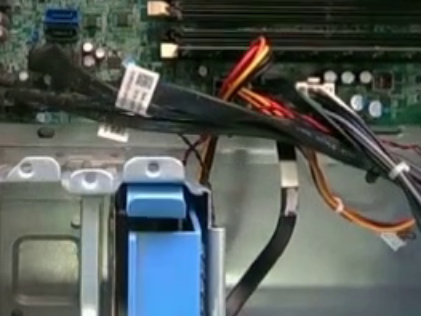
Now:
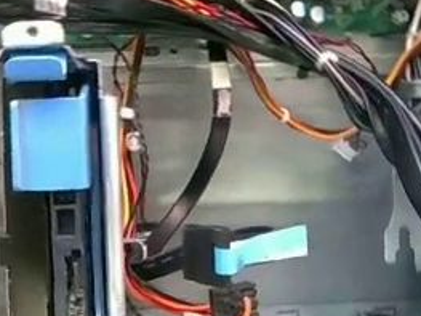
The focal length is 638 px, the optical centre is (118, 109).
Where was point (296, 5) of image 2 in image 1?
[356, 99]
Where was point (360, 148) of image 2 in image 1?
[408, 239]
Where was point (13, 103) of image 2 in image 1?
[131, 236]
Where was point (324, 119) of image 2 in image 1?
[374, 209]
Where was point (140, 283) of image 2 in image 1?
out of view
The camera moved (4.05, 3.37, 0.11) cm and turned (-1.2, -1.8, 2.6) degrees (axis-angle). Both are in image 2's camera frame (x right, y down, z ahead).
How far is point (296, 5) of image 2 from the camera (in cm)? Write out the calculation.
Same point in image 1: (356, 99)
Lens distortion: small
Corrected for the turn = (356, 99) rotated by (1.2, 1.8, -2.6) degrees = (378, 74)
Parallax in x = 378 - 296 = 82 px
Pixels from centre = 378 - 118 = 260 px
Depth = (focal length * move right - pixels from centre * move ahead) / parallax = (638 * 4.05 - 260 * 0.11) / 82 = (2583.9 - 28.6) / 82 = 2555.3 / 82 = 31.2 cm
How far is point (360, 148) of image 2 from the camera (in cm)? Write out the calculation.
Same point in image 1: (408, 239)
Lens distortion: small
Corrected for the turn = (408, 239) rotated by (1.2, 1.8, -2.6) degrees = (437, 213)
Parallax in x = 437 - 360 = 77 px
Pixels from centre = 437 - 118 = 319 px
Depth = (focal length * move right - pixels from centre * move ahead) / parallax = (638 * 4.05 - 319 * 0.11) / 77 = (2583.9 - 35.09) / 77 = 2548.81 / 77 = 33.1 cm
